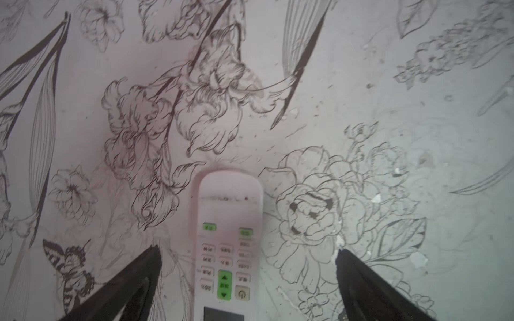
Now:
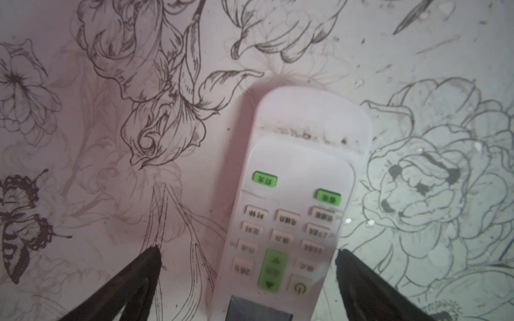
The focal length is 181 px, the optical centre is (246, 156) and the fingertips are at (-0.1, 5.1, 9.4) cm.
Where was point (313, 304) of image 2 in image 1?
[254, 306]
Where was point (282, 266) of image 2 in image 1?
[229, 280]
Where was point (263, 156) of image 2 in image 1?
[205, 213]
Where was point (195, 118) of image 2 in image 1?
[172, 194]
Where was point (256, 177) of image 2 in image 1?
[204, 226]
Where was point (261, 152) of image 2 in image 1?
[204, 211]
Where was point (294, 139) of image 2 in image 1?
[220, 201]
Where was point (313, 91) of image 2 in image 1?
[227, 172]
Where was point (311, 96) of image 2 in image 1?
[225, 176]
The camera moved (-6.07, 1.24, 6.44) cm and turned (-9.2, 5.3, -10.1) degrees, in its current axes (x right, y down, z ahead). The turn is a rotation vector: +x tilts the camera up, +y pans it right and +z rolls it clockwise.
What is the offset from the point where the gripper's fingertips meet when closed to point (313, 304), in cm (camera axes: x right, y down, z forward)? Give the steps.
Match in image 1: (254, 306)
Lens distortion: small
With the camera's turn undone = (254, 306) rotated by (9.2, -5.3, 10.1) degrees = (216, 261)
Parallax in x = 216 − 313 = -97 px
Pixels from centre = 216 − 246 = -30 px
Depth = (focal length × move right − pixels from centre × move ahead) ÷ parallax = (181 × (-6.07) − (-30) × 6.44) ÷ (-97) = (-1098.67 − (-193.2)) ÷ (-97) = -905.47 ÷ (-97) = 9.3 cm
Right of the camera ≈ 3.5 cm
Down from the camera ≈ 7.2 cm
From the fingertips = (right, down, depth) − fingertips = (3.5, 7.2, 9.3) − (-0.1, 5.1, 9.4) = (3.6, 2.1, -0.1) cm
Would closing now pinch that exact spot? no
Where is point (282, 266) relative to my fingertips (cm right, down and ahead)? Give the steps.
Match in image 1: (229, 280)
Lens distortion: small
With the camera's turn undone = (229, 280) rotated by (9.2, -5.3, 10.1) degrees = (197, 237)
Parallax in x = 197 − 282 = -85 px
Pixels from centre = 197 − 246 = -49 px
Depth = (focal length × move right − pixels from centre × move ahead) ÷ parallax = (181 × (-6.07) − (-49) × 6.44) ÷ (-85) = (-1098.67 − (-315.56)) ÷ (-85) = -783.11 ÷ (-85) = 9.2 cm
Right of the camera ≈ 1.8 cm
Down from the camera ≈ 5.2 cm
From the fingertips = (right, down, depth) − fingertips = (1.8, 5.2, 9.2) − (-0.1, 5.1, 9.4) = (1.9, 0.1, -0.2) cm
Would closing now pinch that exact spot? yes
